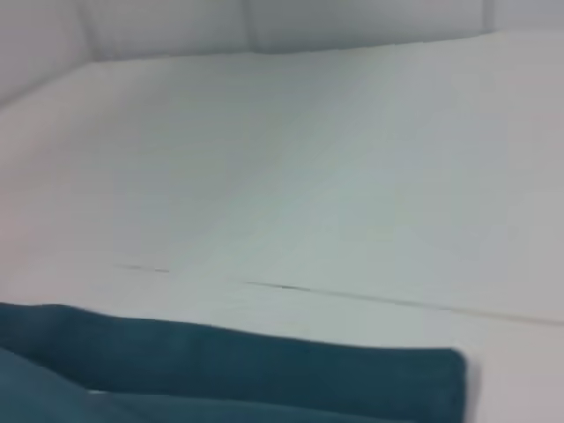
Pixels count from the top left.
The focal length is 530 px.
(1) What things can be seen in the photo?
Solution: A piece of dark teal fabric on a white surface, with pale panels behind it.
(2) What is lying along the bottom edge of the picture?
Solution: Dark teal cloth
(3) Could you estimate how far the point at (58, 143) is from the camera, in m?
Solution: 0.78 metres
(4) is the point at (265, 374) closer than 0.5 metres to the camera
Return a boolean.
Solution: True
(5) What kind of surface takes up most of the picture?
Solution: A plain white flat surface with a thin seam
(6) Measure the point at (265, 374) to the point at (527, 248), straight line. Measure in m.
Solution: 0.21 metres
